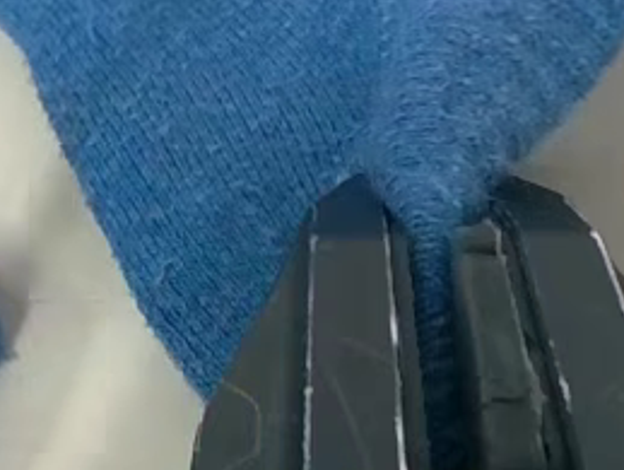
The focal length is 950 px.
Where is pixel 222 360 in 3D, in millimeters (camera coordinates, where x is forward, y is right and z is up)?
(100, -9, -13)

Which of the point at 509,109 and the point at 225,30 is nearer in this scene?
the point at 509,109

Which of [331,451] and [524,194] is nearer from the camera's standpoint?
[331,451]

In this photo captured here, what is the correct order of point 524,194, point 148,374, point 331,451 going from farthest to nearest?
point 148,374, point 524,194, point 331,451

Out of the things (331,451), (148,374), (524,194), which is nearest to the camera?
(331,451)

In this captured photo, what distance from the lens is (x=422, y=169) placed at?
0.08 metres

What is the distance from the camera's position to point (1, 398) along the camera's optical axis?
0.370 feet

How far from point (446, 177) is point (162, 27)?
0.153ft

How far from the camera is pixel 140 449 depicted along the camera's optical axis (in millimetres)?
105

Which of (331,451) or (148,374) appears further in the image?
(148,374)

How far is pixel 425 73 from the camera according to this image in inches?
3.39

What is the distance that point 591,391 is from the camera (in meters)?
0.06

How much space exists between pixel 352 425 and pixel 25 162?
2.97 inches

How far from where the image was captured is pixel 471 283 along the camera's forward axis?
0.07 m

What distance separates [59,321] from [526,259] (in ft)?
0.20

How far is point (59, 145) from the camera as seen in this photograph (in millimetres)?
123

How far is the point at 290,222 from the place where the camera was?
3.84 inches

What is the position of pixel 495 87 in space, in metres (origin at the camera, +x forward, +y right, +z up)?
(0.084, 0.016, 0.013)

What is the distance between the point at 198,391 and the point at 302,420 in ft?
0.13

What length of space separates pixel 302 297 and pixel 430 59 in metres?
0.03

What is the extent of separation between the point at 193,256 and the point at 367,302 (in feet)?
0.11

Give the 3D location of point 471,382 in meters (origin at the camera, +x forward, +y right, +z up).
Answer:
(0.069, 0.011, -0.010)

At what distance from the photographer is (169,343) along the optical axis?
10.2cm
